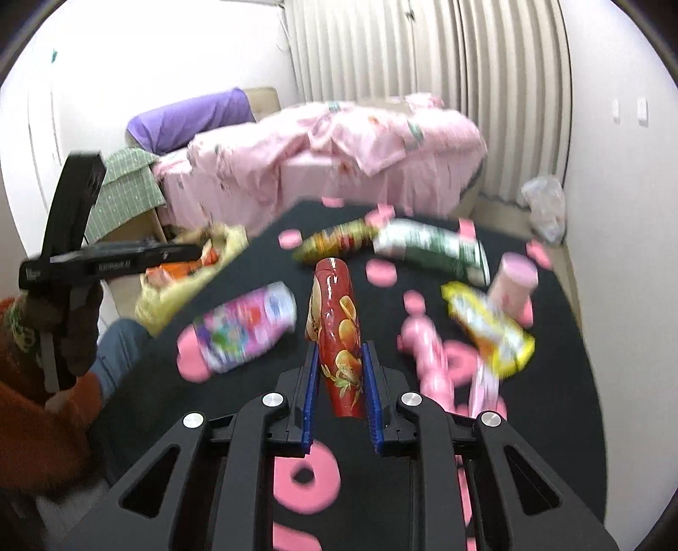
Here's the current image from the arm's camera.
> Under 0.086 meters from the camera, the surface at 490,404? (yes/no)
No.
> Depth estimate for the surface at 387,464, please. Answer in a sentence.
The camera is 0.166 meters from the surface at 387,464.
> How much farther from the camera is the surface at 509,165 than the surface at 540,208? Tell me briefly.
Around 0.360 meters deeper.
